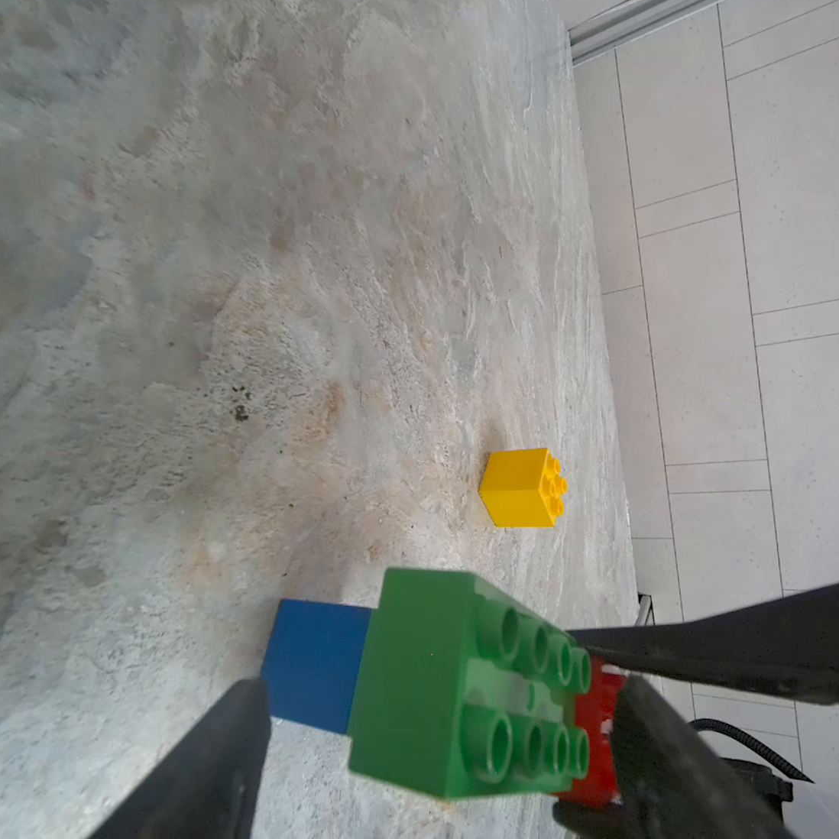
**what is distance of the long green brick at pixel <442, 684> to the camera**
3.1 inches

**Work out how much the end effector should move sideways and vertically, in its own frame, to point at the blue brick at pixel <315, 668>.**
1.4 inches left, 1.6 inches down

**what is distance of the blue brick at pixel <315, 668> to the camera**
5.7 inches

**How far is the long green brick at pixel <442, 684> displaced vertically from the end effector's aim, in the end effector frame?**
0.6 inches up

